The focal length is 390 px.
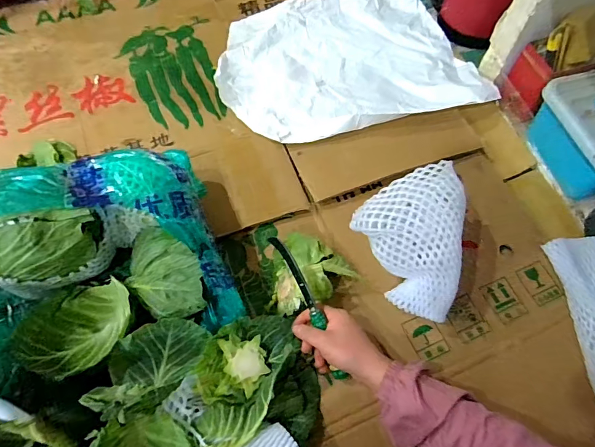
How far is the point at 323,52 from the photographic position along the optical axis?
782mm

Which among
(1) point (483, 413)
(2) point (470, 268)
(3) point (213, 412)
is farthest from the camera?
(2) point (470, 268)

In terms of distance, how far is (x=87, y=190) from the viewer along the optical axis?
0.499 meters

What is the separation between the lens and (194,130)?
707 mm

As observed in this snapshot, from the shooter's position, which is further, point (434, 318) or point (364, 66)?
point (364, 66)

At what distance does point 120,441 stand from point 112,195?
284 mm

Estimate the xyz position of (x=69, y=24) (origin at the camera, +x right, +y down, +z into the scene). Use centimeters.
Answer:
(-45.5, -39.5, 84.4)

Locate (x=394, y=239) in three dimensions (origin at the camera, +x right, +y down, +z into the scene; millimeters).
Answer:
(130, 22, 508)

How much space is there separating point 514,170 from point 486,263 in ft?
0.667

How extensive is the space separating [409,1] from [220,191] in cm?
57.5

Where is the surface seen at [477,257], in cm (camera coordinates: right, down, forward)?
(29.0, 5.6, 60.4)

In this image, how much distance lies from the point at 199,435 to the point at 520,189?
649mm

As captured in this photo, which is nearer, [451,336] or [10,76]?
[451,336]

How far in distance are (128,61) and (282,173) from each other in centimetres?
39.1

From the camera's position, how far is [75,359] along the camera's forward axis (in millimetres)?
503

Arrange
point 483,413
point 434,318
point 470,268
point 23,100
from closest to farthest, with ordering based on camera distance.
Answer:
point 483,413, point 434,318, point 470,268, point 23,100

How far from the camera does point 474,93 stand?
2.330 ft

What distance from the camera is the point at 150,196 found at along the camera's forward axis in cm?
50.0

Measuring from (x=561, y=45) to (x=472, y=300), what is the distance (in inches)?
16.62

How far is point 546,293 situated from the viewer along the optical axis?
1.862 ft

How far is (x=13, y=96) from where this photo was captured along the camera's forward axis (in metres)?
0.750

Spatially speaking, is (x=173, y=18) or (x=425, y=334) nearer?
(x=425, y=334)

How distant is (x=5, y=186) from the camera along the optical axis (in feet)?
1.625
